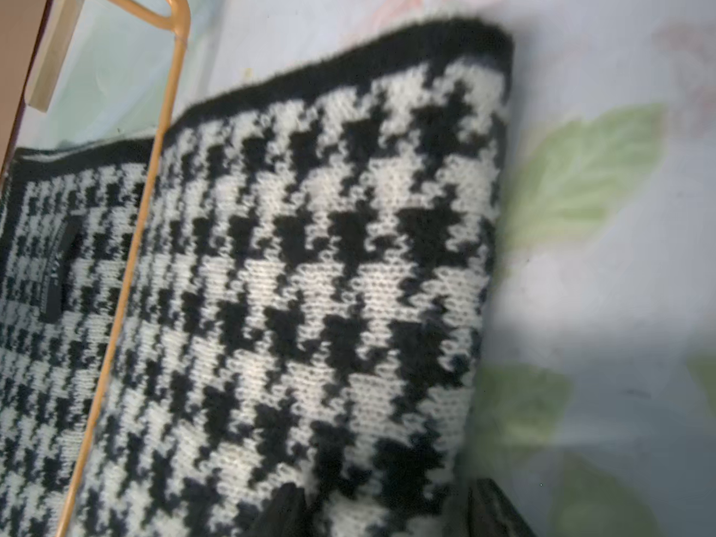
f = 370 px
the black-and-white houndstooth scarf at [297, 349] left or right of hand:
left
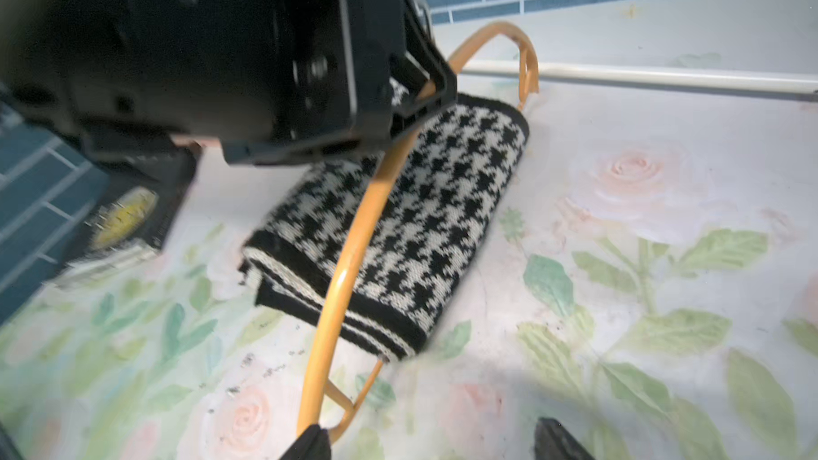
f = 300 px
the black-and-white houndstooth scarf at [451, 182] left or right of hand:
right
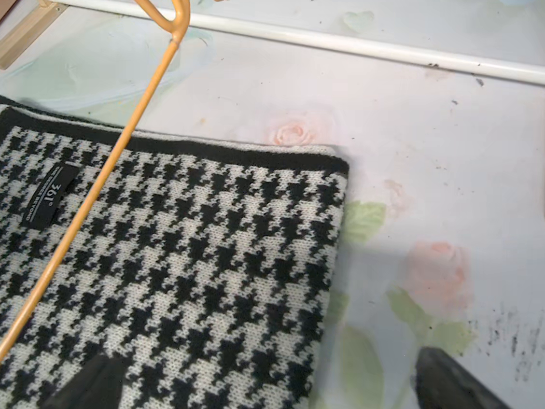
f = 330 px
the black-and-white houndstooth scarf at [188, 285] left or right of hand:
left
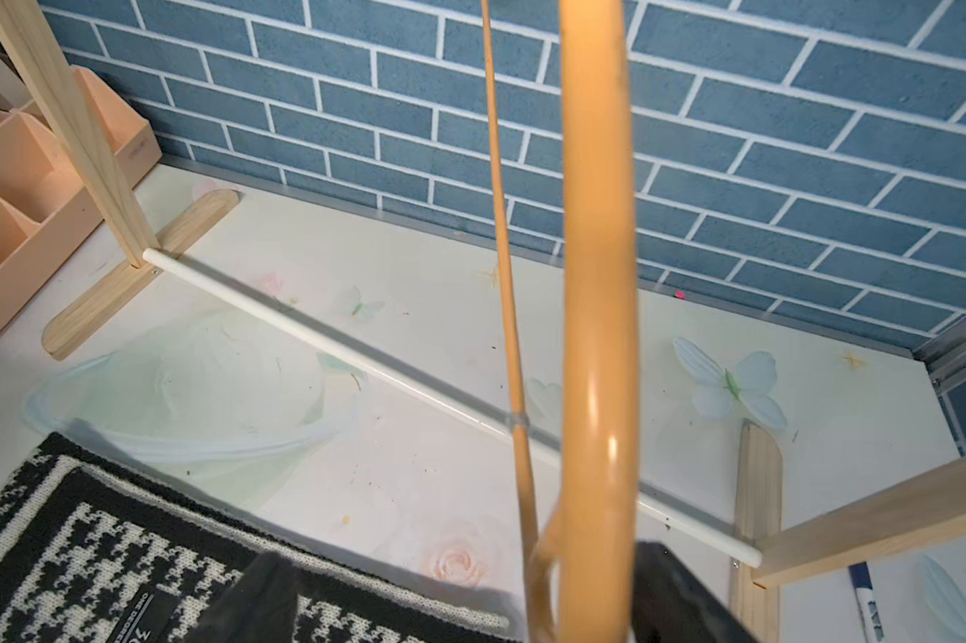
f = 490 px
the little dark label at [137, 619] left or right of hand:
left
